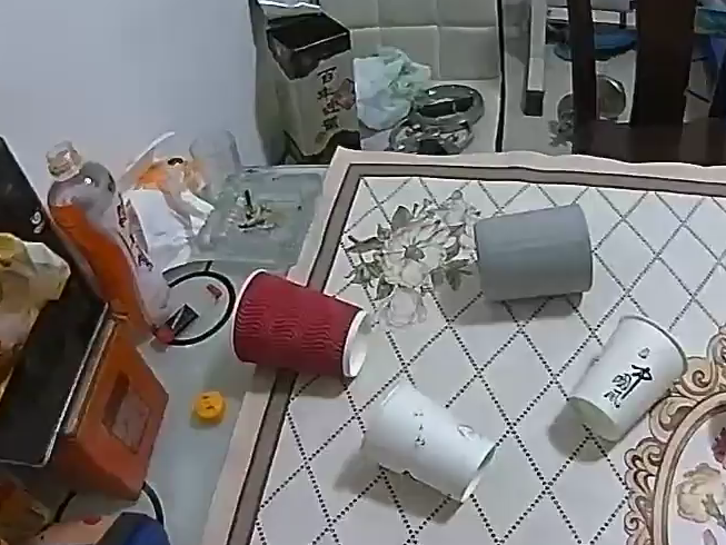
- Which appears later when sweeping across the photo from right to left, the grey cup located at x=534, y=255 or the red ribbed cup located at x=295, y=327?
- The red ribbed cup.
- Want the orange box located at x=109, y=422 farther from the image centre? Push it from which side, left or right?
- Right.
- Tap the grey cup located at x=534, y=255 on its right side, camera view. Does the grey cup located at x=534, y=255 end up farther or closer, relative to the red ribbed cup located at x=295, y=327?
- Closer.
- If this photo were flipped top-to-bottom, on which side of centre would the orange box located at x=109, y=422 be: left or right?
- Left.
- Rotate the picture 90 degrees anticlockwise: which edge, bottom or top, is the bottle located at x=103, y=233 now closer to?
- Bottom.
